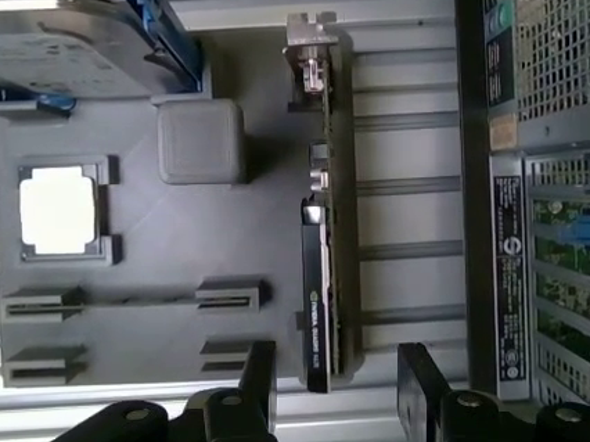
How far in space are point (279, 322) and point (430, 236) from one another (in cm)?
10.5

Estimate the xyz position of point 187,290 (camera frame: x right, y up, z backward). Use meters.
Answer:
(-0.064, -0.041, -0.329)

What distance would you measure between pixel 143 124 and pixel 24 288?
12.0 centimetres

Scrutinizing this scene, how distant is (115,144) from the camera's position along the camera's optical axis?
0.323 meters

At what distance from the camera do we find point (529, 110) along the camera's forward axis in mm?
254

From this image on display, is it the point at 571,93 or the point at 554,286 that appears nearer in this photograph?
the point at 571,93

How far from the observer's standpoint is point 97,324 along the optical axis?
1.085 feet

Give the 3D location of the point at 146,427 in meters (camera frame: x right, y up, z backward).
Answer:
(-0.027, -0.037, -0.101)

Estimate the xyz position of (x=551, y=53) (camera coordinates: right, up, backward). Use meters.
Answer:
(0.110, 0.072, -0.228)

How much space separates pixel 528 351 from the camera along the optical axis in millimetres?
317

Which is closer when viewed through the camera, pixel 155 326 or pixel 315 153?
pixel 315 153

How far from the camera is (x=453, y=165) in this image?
1.080ft

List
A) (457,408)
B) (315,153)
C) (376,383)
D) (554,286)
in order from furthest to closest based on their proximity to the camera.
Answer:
1. (376,383)
2. (554,286)
3. (315,153)
4. (457,408)

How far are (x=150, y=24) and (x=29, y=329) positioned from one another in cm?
21.8

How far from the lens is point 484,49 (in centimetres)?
30.3

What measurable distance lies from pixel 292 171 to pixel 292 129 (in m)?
0.025

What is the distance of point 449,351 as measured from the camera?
0.338 metres

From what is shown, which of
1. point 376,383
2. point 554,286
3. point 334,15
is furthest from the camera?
point 376,383

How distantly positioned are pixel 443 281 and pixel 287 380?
11.3 centimetres

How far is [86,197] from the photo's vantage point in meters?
0.311

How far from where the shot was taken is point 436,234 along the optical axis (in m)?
0.333

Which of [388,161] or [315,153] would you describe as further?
[388,161]
